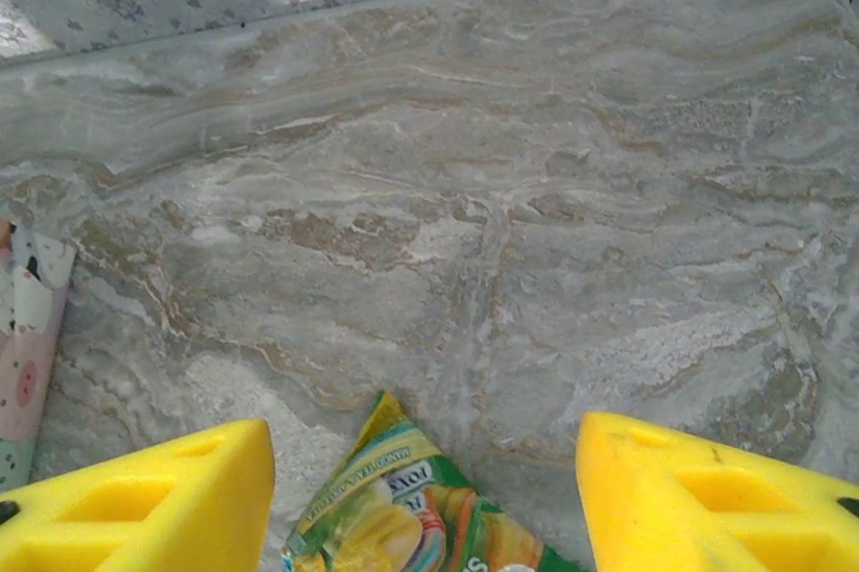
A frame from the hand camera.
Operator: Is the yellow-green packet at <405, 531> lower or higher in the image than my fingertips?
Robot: lower
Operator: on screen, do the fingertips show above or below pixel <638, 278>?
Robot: below
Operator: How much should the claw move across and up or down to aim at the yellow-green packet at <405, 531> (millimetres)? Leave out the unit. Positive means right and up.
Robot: -8, -200
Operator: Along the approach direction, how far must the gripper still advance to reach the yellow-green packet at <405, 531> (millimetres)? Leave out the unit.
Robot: 130
